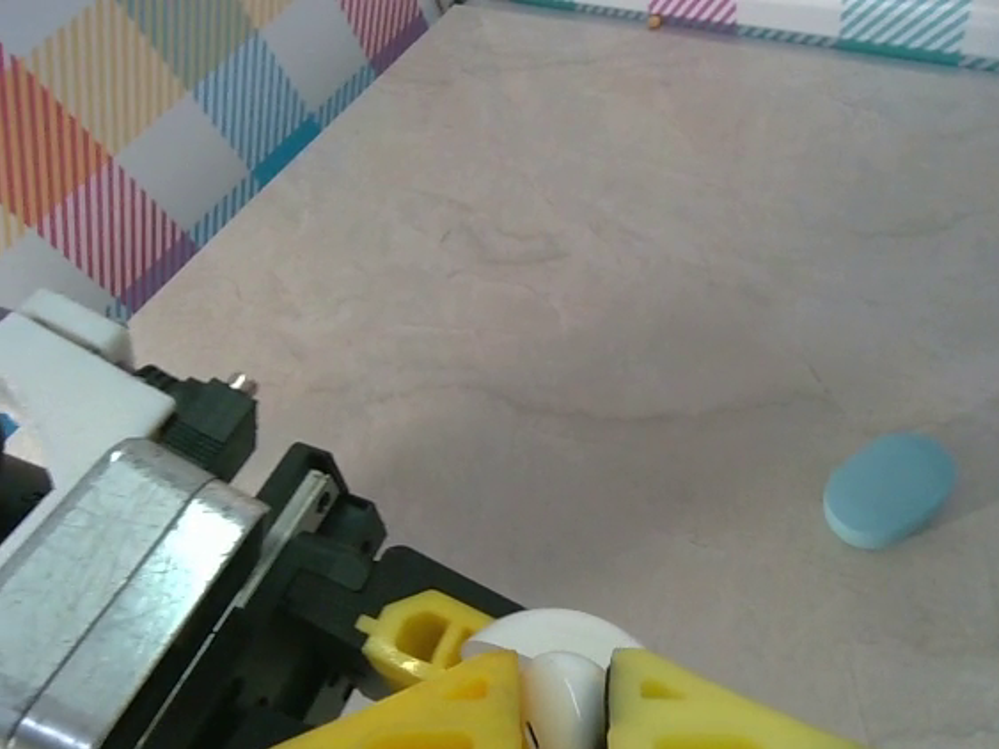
which way must the light blue oval case at x=893, y=487 travel sideways to end up centred in the photo?
Options: left | right

left

Is the light blue oval case at x=893, y=487 too wide for fingers limited to a 9cm opening?
Options: No | Yes

No

Getting the earbud to the light blue oval case at x=893, y=487 means moving it which way on screen, right or left?
Options: left | right

right

With respect to the camera, is the light blue oval case at x=893, y=487 moved farther or closer when it's brought to the earbud?
Options: farther | closer

closer

